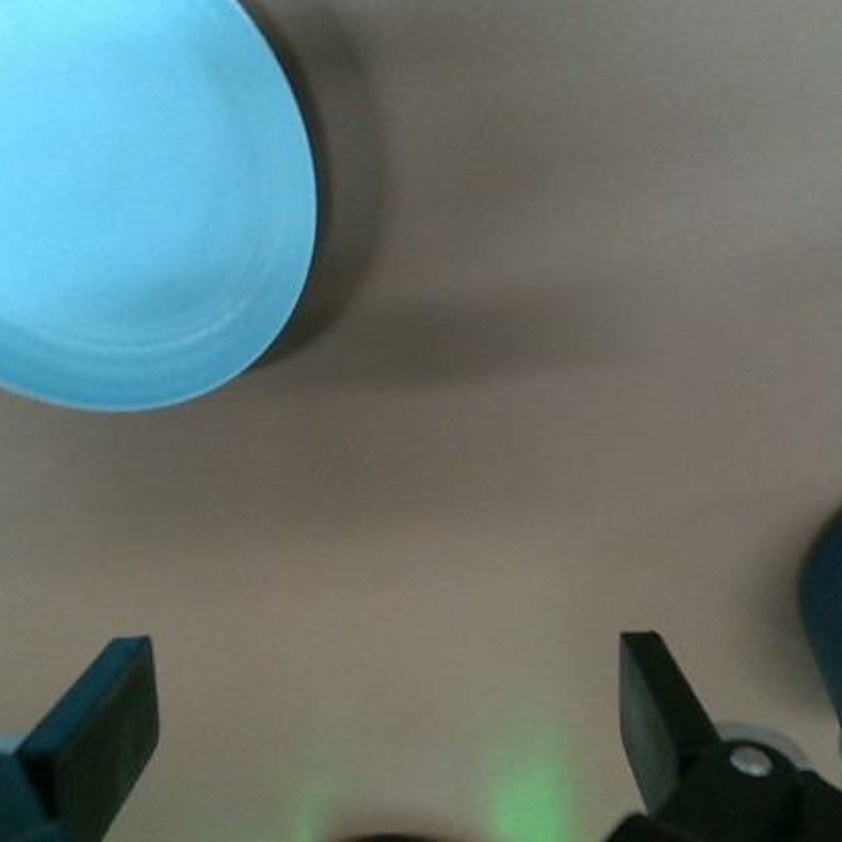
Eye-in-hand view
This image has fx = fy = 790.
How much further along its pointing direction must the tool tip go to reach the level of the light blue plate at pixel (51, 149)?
0.154 m
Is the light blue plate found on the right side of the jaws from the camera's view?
nope
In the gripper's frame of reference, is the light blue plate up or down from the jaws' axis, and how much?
up by 0.123 m
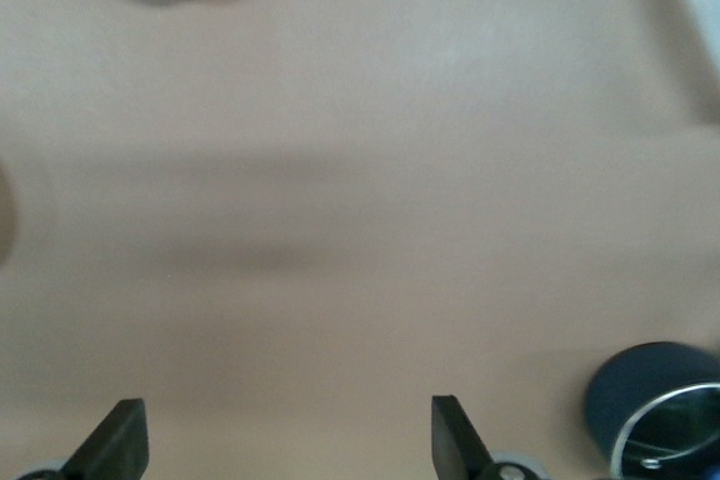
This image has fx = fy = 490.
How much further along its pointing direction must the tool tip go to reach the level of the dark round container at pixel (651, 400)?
0.271 m
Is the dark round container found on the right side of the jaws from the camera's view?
yep
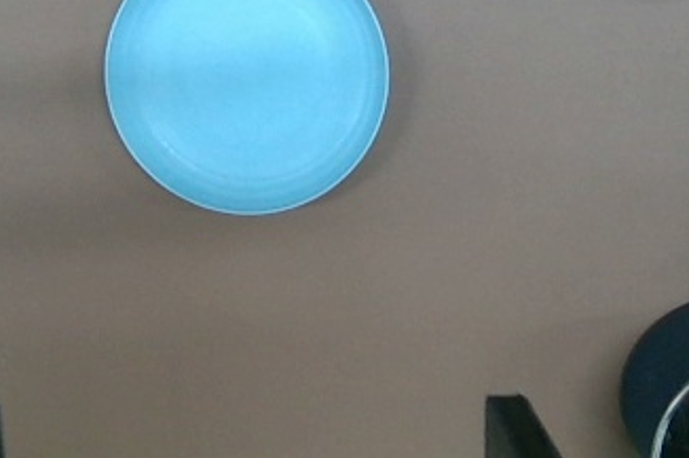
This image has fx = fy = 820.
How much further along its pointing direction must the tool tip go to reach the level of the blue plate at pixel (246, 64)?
0.435 m
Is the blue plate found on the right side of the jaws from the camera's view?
nope
